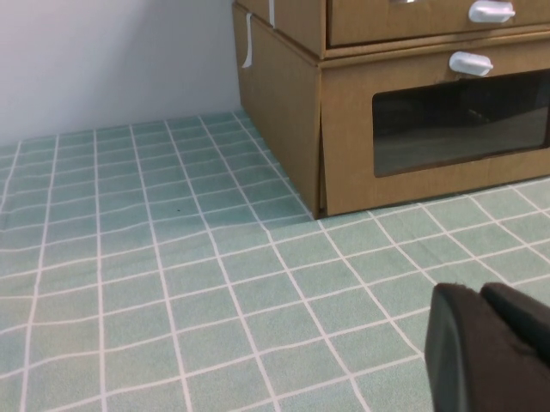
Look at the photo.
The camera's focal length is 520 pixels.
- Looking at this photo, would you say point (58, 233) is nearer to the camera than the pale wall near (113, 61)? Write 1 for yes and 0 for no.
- 1
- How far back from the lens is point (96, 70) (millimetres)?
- Point (96, 70) sits about 694 mm away.
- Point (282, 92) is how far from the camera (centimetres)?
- Around 52.8 cm.
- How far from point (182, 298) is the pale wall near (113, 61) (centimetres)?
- The distance is about 42.2 cm.
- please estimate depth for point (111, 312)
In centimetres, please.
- That's 39.1 cm.
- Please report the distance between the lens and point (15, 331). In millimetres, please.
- The depth is 379 mm.
